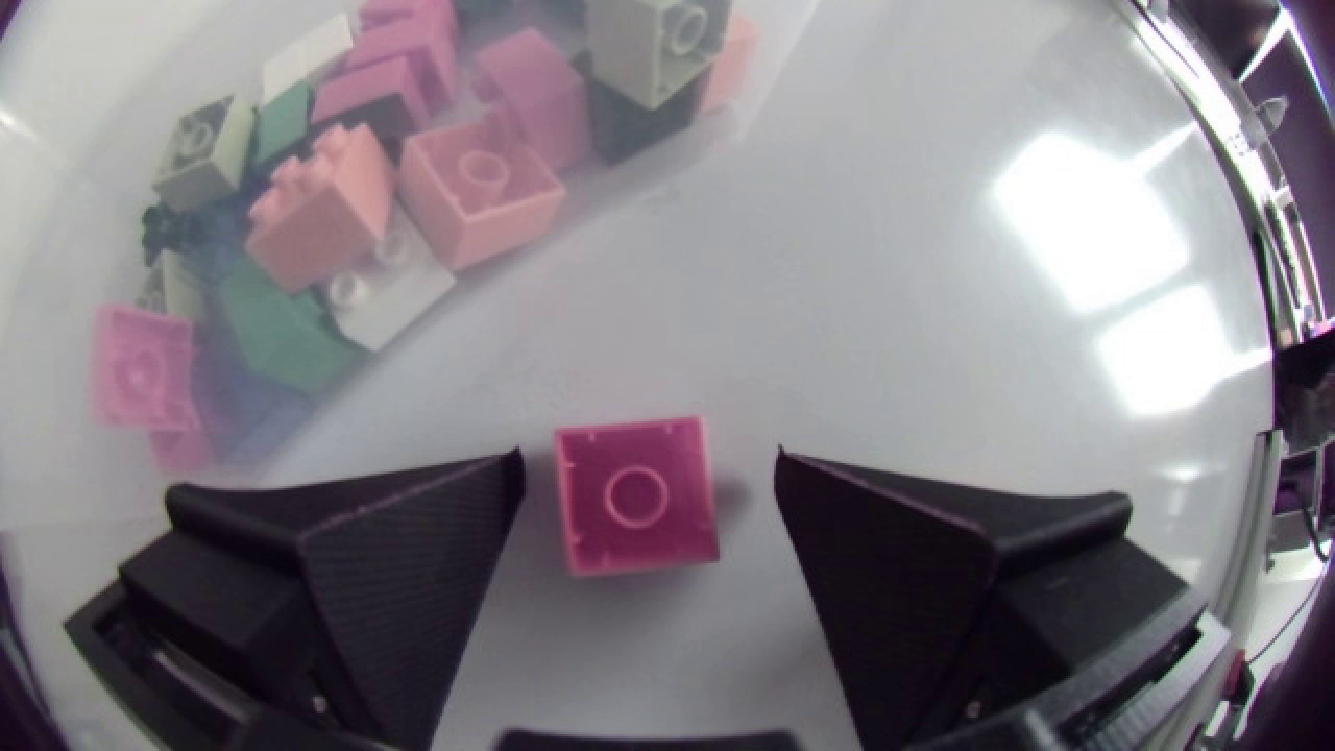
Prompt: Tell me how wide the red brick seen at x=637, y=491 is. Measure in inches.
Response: Around 1.3 in, I'd say.

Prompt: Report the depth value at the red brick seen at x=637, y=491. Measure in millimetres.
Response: Looks like 96 mm.

